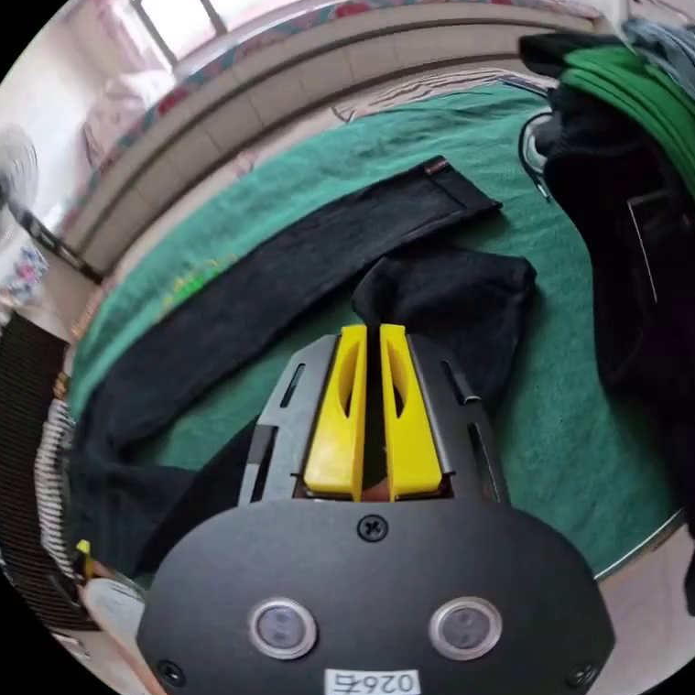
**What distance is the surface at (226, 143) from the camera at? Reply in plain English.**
Its depth is about 82.7 centimetres.

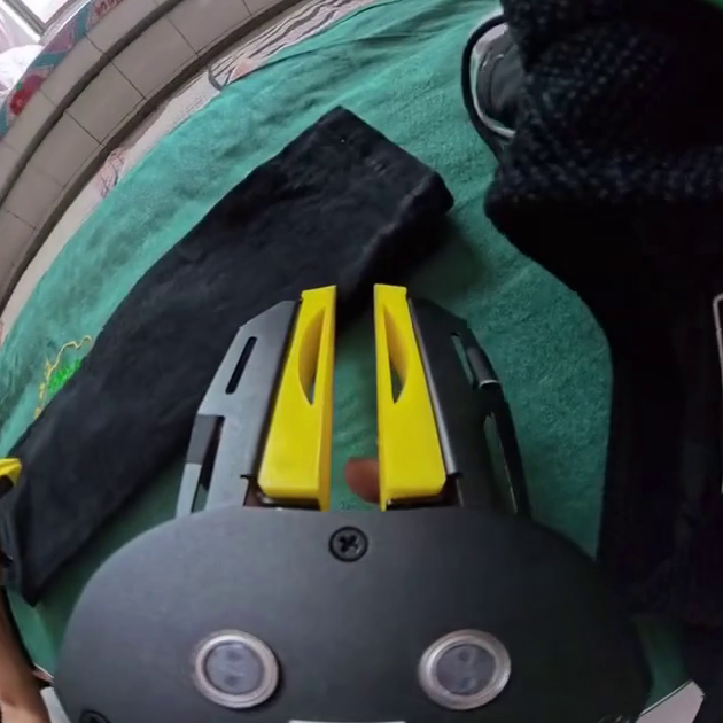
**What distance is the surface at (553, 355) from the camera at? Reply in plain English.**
Its depth is about 14.0 centimetres.

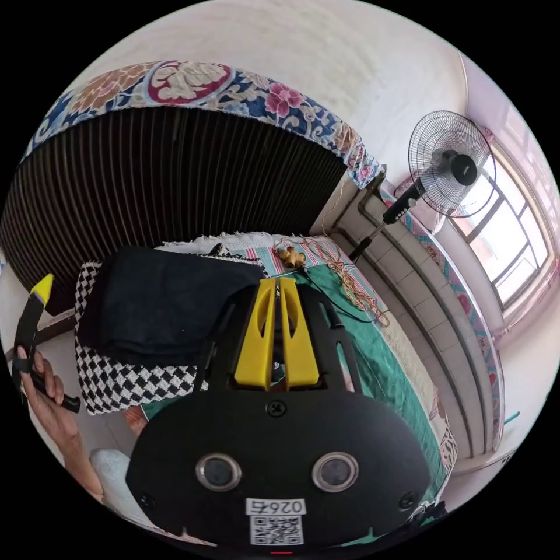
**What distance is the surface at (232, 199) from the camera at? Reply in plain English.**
Its depth is about 45.2 centimetres.

